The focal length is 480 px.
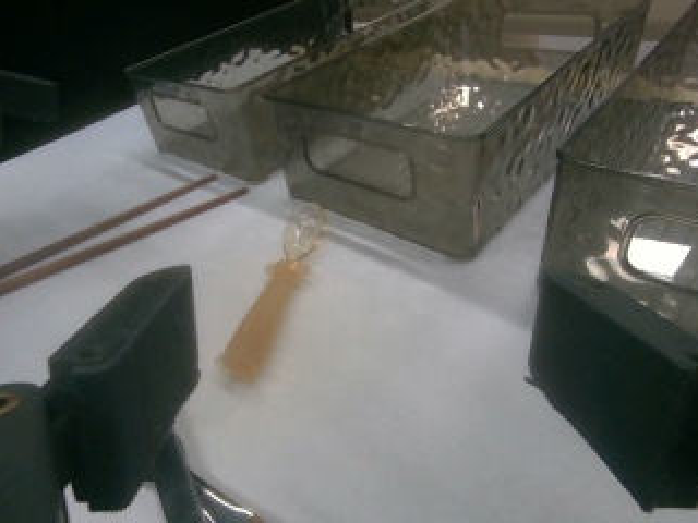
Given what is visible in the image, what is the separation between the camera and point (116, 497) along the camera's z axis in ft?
0.226

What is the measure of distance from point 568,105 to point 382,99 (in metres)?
0.156

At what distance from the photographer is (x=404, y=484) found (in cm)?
18.1

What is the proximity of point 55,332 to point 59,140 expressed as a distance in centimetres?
31.7

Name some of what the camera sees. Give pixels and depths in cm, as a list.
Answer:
- bins (470, 142): 22.5 cm
- spoon (267, 317): 24.5 cm
- chopsticks (57, 262): 31.7 cm

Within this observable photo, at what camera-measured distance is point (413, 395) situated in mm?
211

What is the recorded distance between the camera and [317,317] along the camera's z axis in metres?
0.254

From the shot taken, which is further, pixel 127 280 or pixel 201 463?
pixel 127 280

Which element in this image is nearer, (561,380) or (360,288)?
(561,380)

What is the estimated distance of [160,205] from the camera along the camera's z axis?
36.4 centimetres

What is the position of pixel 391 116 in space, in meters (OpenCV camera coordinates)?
(0.037, -0.127, 0.420)

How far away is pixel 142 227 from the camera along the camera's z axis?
33.7 cm

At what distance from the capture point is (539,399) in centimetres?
20.3

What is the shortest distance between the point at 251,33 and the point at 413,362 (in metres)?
0.413

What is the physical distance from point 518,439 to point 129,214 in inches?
12.06

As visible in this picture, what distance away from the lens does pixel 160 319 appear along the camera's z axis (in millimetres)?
80

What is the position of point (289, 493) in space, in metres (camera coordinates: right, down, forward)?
(-0.024, 0.090, 0.183)

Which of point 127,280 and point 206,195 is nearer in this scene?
point 127,280
